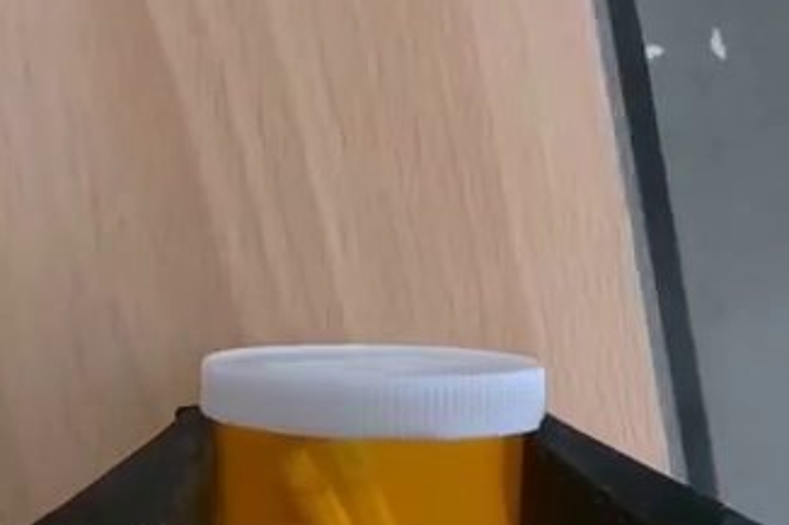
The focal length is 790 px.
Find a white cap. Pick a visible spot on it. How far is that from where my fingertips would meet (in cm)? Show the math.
Where the fingertips would meet: at (376, 437), depth ≈ 10.9 cm
White cap: at (349, 393), depth ≈ 8.4 cm
Forward = object depth - fingertip depth = 8.4 - 10.9 = -2.5 cm
Right of the fingertips ≈ -0.5 cm
Down from the fingertips ≈ -0.9 cm
Total distance = sqrt(forward^2 + right^2 + down^2) = sqrt((-2.5)^2 + (-0.5)^2 + (-0.9)^2) = 2.7 cm
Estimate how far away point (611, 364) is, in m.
0.16
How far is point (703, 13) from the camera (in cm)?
150.1
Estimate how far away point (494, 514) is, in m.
0.09
